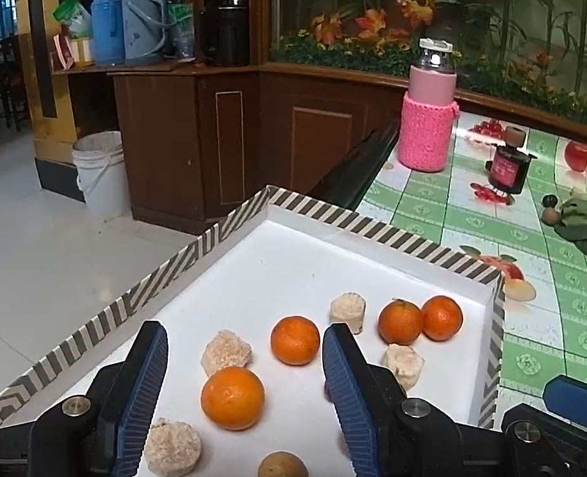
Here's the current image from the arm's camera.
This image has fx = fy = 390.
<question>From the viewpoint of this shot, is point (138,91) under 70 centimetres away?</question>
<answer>No.</answer>
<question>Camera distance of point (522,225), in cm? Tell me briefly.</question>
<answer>The depth of point (522,225) is 43.6 centimetres.</answer>
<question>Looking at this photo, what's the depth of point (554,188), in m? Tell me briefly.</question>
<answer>The depth of point (554,188) is 0.551 metres.</answer>
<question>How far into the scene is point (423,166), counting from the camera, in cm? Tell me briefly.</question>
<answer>From the viewpoint of this photo, point (423,166) is 54.0 centimetres away.</answer>
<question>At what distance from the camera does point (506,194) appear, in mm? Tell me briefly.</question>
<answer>From where the picture was taken, point (506,194) is about 510 millimetres away.</answer>
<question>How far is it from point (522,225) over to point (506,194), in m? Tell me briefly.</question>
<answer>distance from point (522,225) to point (506,194) is roughly 0.090 metres</answer>
